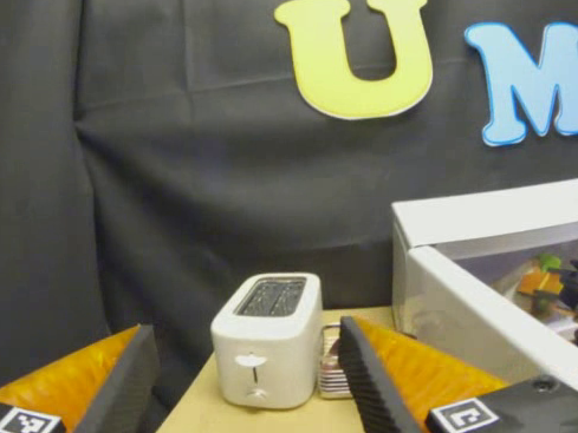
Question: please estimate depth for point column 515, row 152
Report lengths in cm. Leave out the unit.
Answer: 75

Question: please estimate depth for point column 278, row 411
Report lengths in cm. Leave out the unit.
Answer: 50

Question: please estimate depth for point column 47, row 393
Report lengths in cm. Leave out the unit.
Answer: 9

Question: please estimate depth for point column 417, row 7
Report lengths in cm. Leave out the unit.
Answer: 70

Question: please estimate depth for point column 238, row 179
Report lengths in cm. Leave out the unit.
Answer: 79

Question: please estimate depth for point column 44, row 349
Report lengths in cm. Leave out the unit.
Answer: 60

